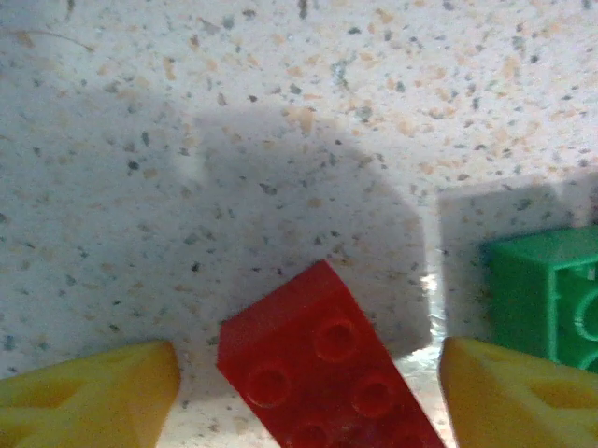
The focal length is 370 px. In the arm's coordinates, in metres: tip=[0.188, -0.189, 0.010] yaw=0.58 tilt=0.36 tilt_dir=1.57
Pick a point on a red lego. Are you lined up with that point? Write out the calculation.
Red lego: pixel (304, 357)
Where the gripper would land: (303, 356)
Error right in the image: about -0.003 m
Error up in the image: about 0.009 m
Image right, in the arm's axes = (cos(yaw), sin(yaw)) = (cos(0.58), sin(0.58)) = (0.836, 0.548)
Image up, in the arm's axes = (-sin(yaw), cos(yaw)) = (-0.548, 0.836)
Move = error right * image right + error up * image up = -0.003 * (0.836, 0.548) + 0.009 * (-0.548, 0.836) = (-0.007, 0.006) m
New position = tip + move = (0.188, -0.189) + (-0.007, 0.006) = (0.181, -0.183) m
Length of the move = sqrt((-0.007)^2 + 0.006^2) = 0.009 m
Lined up (within 0.02 m)? 0.009 < 0.02, so yes
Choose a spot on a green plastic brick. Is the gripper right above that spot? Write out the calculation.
Green plastic brick: pixel (543, 279)
Where the gripper would land: (303, 356)
Error right in the image: about 0.050 m
Error up in the image: about 0.023 m
Image right, in the arm's axes = (cos(yaw), sin(yaw)) = (cos(0.58), sin(0.58)) = (0.836, 0.548)
Image up, in the arm's axes = (-sin(yaw), cos(yaw)) = (-0.548, 0.836)
Move = error right * image right + error up * image up = 0.050 * (0.836, 0.548) + 0.023 * (-0.548, 0.836) = (0.029, 0.047) m
New position = tip + move = (0.188, -0.189) + (0.029, 0.047) = (0.217, -0.142) m
Length of the move = sqrt(0.029^2 + 0.047^2) = 0.055 m
Lined up (within 0.02 m)? 0.055 >= 0.02, so no
